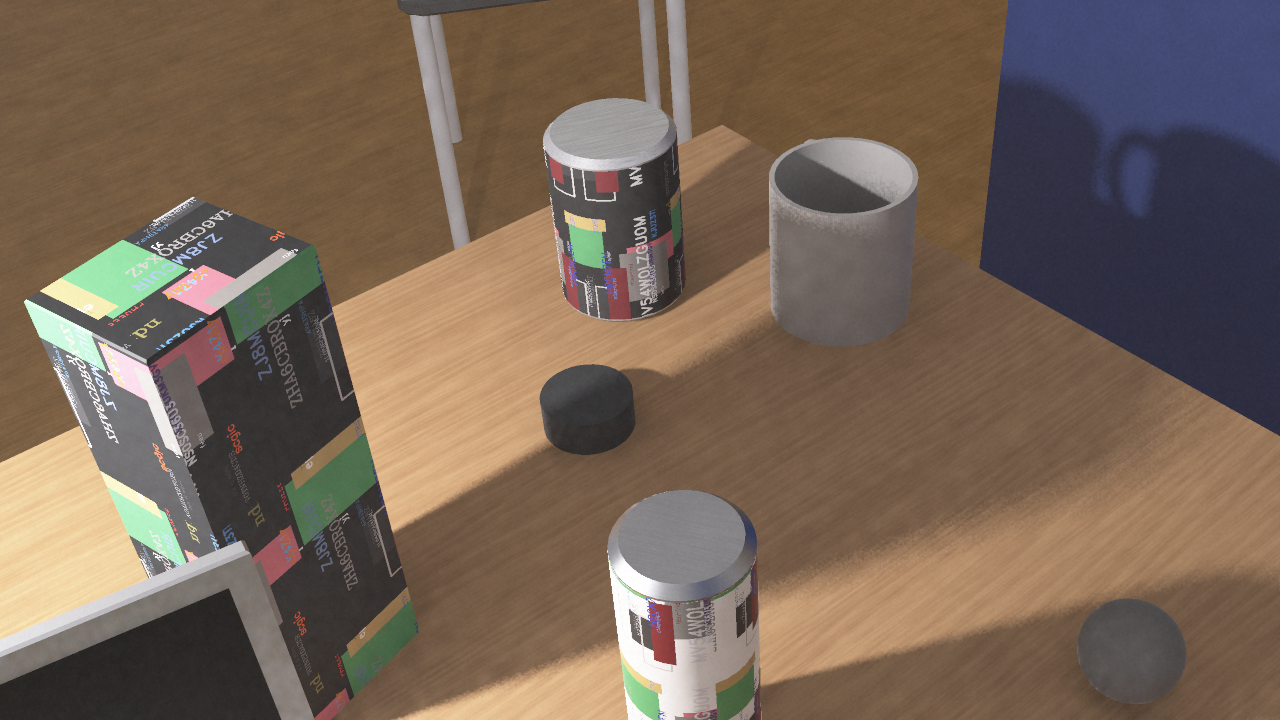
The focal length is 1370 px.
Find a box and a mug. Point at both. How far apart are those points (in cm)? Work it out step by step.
Box: pixel (235, 428), depth ~ 48.7 cm
Mug: pixel (841, 253), depth ~ 72.4 cm
Offset across the image ~ 26.4 cm
Depth offset = 72.4 - 48.7 = 23.7 cm
Distance = sqrt(offset across the image**2 + depth offset**2) = sqrt(26.4**2 + 23.7**2) = 35.5 cm
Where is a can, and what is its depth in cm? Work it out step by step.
Location: (616, 208)
Edges: (607, 99), (624, 321)
Apparent size = sqrt((624 - 607)**2 + (321 - 99)**2) = 223 px
Real size ~ 12.6 cm
Distance from the camera = focal length * real size / apparent size = 1370 * 12.6 / 223 = 77.4 cm
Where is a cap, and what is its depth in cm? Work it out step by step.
Location: (588, 409)
Edges: (542, 416), (633, 403)
Apparent size = sqrt((633 - 542)**2 + (416 - 403)**2) = 92 px
Real size ~ 4.8 cm
Distance from the camera = focal length * real size / apparent size = 1370 * 4.8 / 92 = 71.5 cm
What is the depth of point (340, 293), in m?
2.213
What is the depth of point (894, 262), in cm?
73.8
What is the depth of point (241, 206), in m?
2.439
